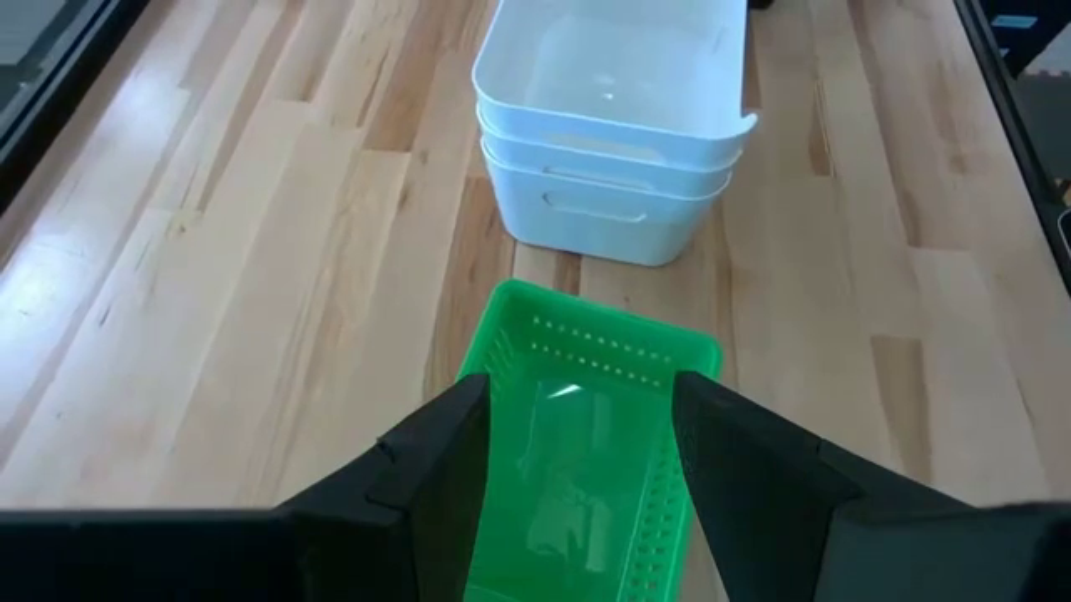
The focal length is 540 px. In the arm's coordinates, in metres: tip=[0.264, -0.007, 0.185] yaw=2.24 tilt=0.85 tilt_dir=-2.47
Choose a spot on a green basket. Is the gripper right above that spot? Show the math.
Green basket: pixel (586, 517)
Spot straight below the gripper: (561, 524)
Error right in the picture ≈ 0.013 m
Error up in the picture ≈ 0.004 m
Picture right, in the arm's axes = (cos(yaw), sin(yaw)) = (cos(2.24), sin(2.24)) = (-0.620, 0.784)
Picture up, in the arm's axes = (-sin(yaw), cos(yaw)) = (-0.784, -0.620)
Move = error right × picture right + error up × picture up = 0.013 × (-0.620, 0.784) + 0.004 × (-0.784, -0.620) = (-0.011, 0.008) m
Target = tip + move = (0.264, -0.007) + (-0.011, 0.008) = (0.253, 0.001) m
Distance to move = √((-0.011)² + 0.008²) = 0.014 m
Lined up (within 0.02 m)? 0.014 < 0.02, so yes
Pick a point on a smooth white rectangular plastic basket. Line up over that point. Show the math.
Smooth white rectangular plastic basket: pixel (589, 166)
Spot straight below the gripper: (561, 524)
Error right in the picture ≈ 0.014 m
Error up in the picture ≈ 0.157 m
Picture right, in the arm's axes = (cos(yaw), sin(yaw)) = (cos(2.24), sin(2.24)) = (-0.620, 0.784)
Picture up, in the arm's axes = (-sin(yaw), cos(yaw)) = (-0.784, -0.620)
Move = error right × picture right + error up × picture up = 0.014 × (-0.620, 0.784) + 0.157 × (-0.784, -0.620) = (-0.132, -0.086) m
Target = tip + move = (0.264, -0.007) + (-0.132, -0.086) = (0.132, -0.093) m
Distance to move = √((-0.132)² + (-0.086)²) = 0.158 m
Already lined up (within 0.02 m)? 0.158 ≥ 0.02, so no
